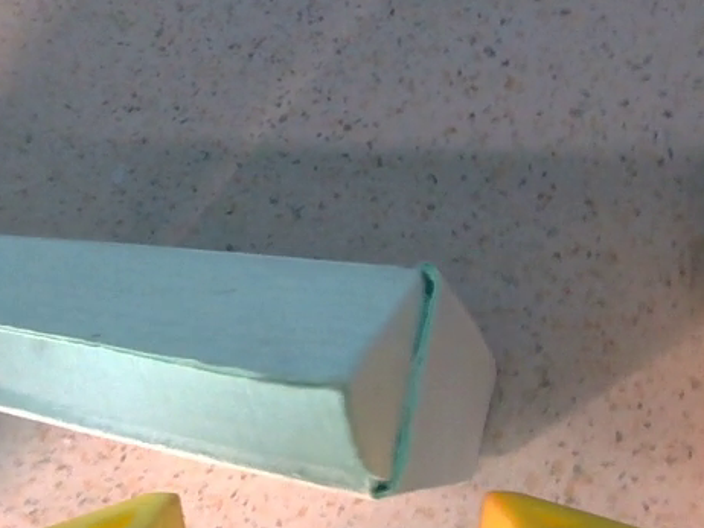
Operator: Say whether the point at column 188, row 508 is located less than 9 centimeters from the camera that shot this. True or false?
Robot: false
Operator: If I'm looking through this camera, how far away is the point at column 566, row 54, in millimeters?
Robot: 218 millimeters or so.
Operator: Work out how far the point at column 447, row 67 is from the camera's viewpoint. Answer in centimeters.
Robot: 23.1 centimeters or so.
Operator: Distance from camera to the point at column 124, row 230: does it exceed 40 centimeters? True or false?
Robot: false
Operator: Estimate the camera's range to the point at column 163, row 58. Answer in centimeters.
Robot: About 27.7 centimeters.
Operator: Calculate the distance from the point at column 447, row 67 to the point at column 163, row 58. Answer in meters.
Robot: Around 0.133 meters, point to point.
